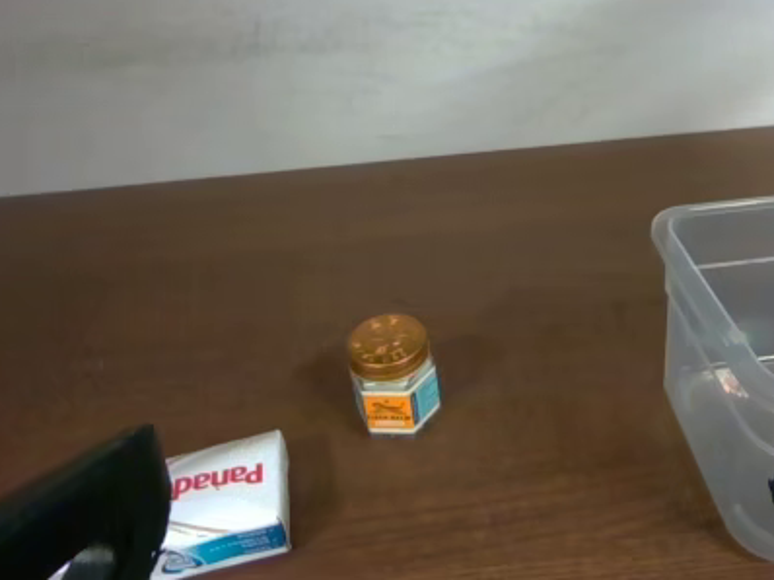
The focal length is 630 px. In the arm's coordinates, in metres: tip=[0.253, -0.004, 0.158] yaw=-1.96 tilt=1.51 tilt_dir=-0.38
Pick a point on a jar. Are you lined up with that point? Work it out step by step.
Jar: at (387, 343)
Spot straight below the gripper: below the picture
Offset right in the picture: about -0.051 m
Offset up in the picture: about 0.167 m
Picture right, in the arm's axes = (cos(yaw), sin(yaw)) = (cos(-1.96), sin(-1.96)) = (-0.379, -0.925)
Picture up, in the arm's axes = (-sin(yaw), cos(yaw)) = (0.925, -0.379)
Move = offset right * picture right + offset up * picture up = -0.051 * (-0.379, -0.925) + 0.167 * (0.925, -0.379) = (0.174, -0.016) m
Target = tip + move = (0.253, -0.004) + (0.174, -0.016) = (0.427, -0.020) m
Distance to move = sqrt(0.174^2 + (-0.016)^2) = 0.175 m
Lined up (within 0.02 m)? 0.175 >= 0.02, so no
